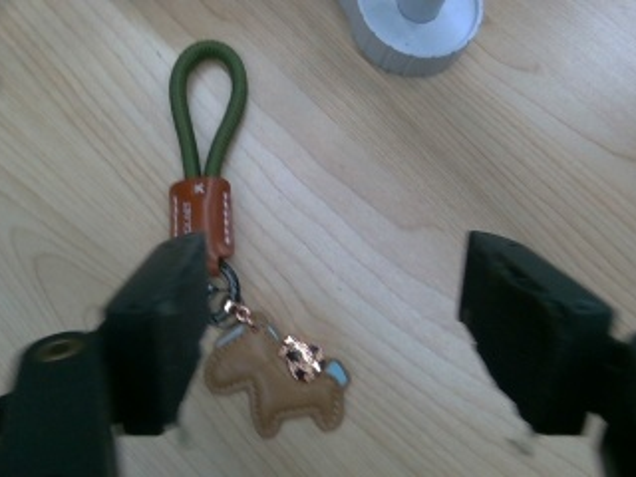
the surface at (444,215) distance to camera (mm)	194
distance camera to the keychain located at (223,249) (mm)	167
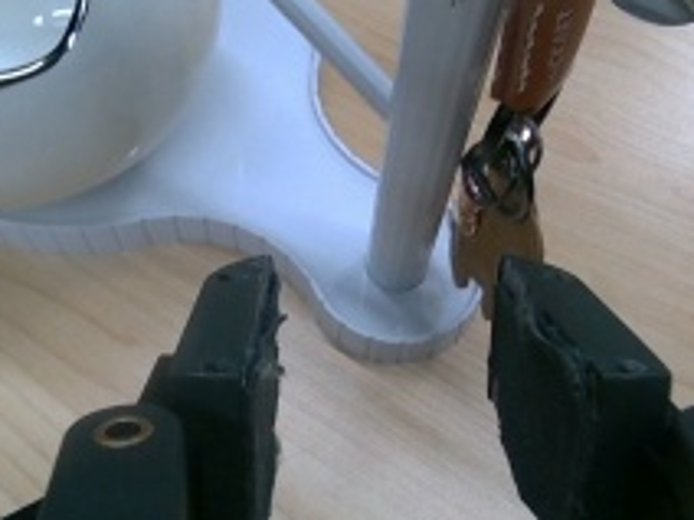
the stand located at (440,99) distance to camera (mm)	154
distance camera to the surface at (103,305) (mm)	234
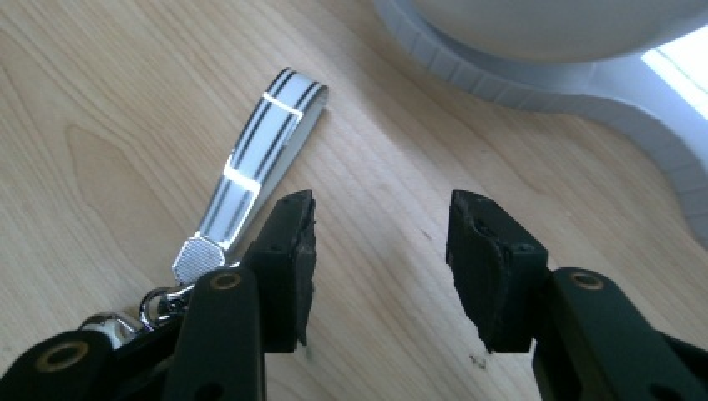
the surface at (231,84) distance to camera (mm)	152
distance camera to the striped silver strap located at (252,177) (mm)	128
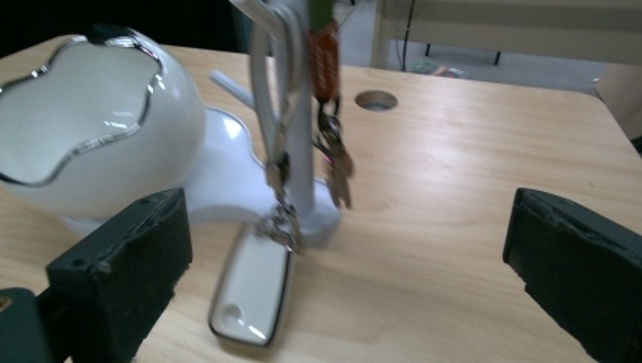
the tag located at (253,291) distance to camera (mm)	185
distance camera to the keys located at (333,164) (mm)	204
